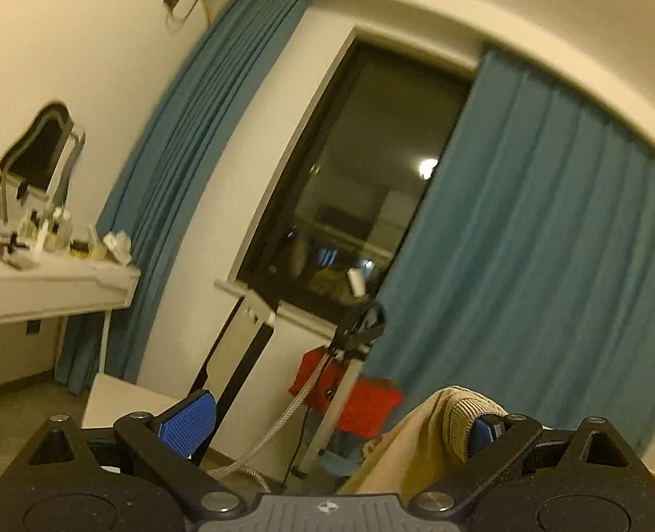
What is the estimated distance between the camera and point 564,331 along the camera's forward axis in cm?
136.1

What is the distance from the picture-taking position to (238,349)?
3.576 ft

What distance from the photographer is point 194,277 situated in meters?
1.735

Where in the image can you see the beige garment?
[444, 436]

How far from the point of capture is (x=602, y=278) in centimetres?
133.8

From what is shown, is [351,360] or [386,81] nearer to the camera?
[351,360]

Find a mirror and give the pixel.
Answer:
[42, 155]

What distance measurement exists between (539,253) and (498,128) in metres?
0.583

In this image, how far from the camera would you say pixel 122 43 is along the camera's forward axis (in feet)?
4.160

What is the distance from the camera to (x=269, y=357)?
1617 mm

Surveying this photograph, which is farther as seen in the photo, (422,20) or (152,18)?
(422,20)

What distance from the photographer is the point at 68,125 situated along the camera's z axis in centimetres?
121.9

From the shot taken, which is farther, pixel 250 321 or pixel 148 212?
pixel 148 212

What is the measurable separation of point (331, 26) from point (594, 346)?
6.814ft

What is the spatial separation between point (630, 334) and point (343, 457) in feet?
4.826

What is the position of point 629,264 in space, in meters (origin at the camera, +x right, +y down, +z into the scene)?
(1.416, -0.057, 1.301)

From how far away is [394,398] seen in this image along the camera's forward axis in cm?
109.1

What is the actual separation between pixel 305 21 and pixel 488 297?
1.719 metres

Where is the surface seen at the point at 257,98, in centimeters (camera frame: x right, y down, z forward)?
(-36.0, -87.5, 174.6)
